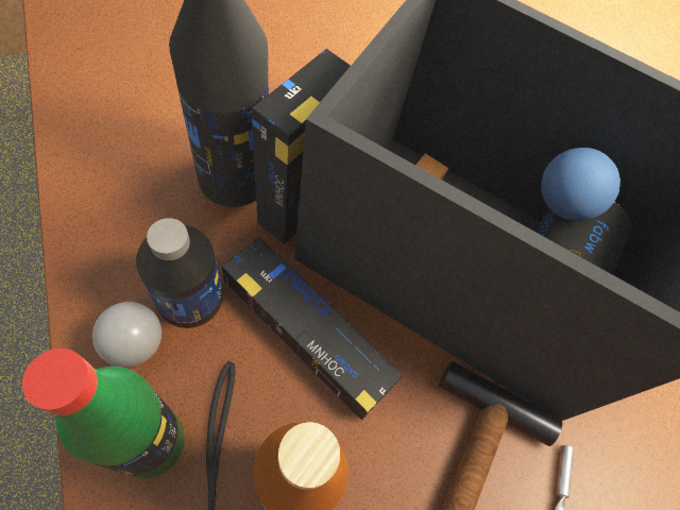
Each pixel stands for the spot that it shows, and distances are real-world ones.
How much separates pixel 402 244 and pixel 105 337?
255 mm

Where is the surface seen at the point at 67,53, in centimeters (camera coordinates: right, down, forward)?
(-31.8, -23.5, 65.3)

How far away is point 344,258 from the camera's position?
0.51 m

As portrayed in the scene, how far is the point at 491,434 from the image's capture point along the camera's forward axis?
490 millimetres

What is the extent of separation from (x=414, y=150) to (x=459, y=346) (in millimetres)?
238

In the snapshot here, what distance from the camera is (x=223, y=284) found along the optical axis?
55.0 cm

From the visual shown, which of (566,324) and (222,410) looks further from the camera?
(222,410)

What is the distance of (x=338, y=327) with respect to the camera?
50.5cm

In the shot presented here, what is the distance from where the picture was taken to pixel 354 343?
0.50m

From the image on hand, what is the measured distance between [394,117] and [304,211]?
0.18 m

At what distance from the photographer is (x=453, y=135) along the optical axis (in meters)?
0.59

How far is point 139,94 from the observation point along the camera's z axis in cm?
63.9

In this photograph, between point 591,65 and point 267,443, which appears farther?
point 591,65

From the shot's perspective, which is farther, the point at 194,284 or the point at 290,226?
the point at 290,226

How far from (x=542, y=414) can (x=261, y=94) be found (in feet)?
1.22

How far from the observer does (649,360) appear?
0.38 meters

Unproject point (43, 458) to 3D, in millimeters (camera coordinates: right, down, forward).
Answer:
(-590, 404, 1113)
